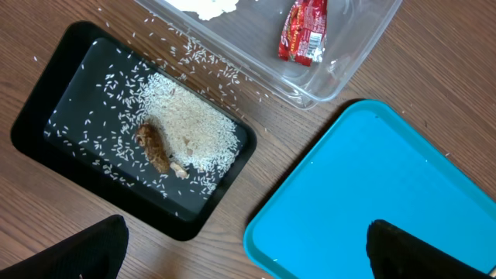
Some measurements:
**Question:** How far left or right, up or down, and forward or back must the fingertips move to reach the red wrapper at (304, 31)? Reply in plain English.
**Answer:** Move the gripper 7.0 cm to the right, 5.6 cm up and 27.9 cm forward.

**Question:** How far does the hand have to reach forward to get level with the black tray at (66, 96)? Reply in plain English.
**Answer:** It's 26.0 cm.

**Question:** Is the gap between the fingertips and the teal tray at (373, 174) smaller than 60 cm?
**Answer:** Yep.

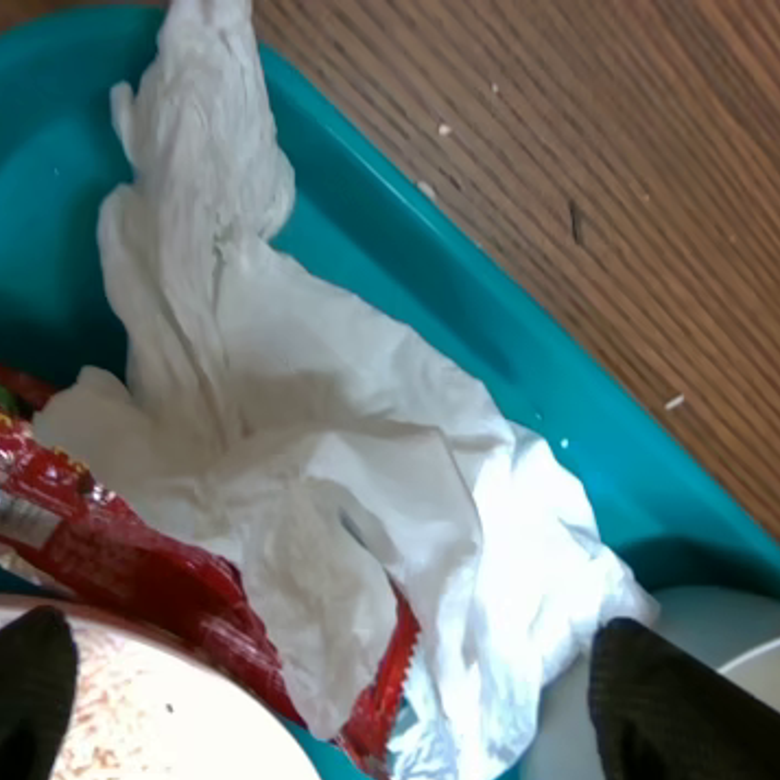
**Question:** How far left or right, up or down, and forward or back must the fingertips move to reach the white tissue at (302, 444)? Reply in plain English.
**Answer:** Move the gripper 0.5 cm to the left, 0.9 cm up and 3.8 cm forward.

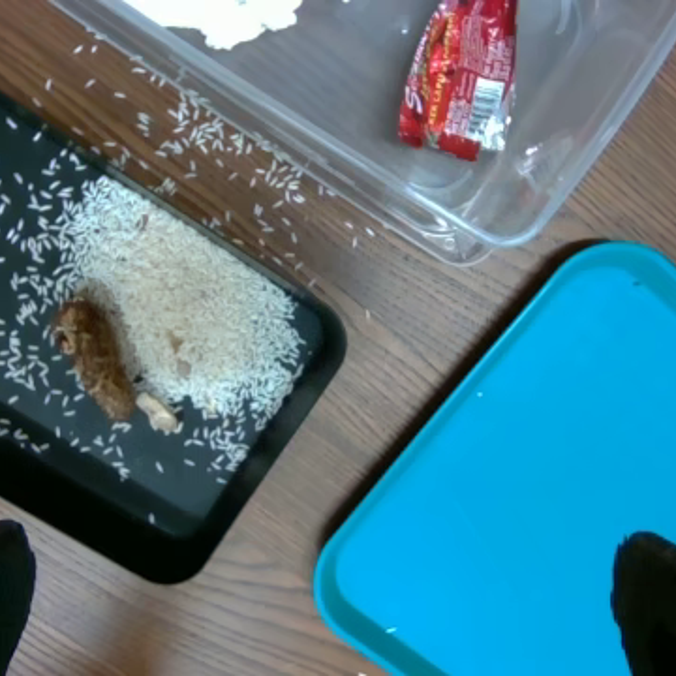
**Question:** How far left or right, up or down, and forward or back must the fingertips move to reach the red wrapper at (460, 77)? Reply in plain English.
**Answer:** Move the gripper 7.0 cm to the right, 5.6 cm up and 27.9 cm forward.

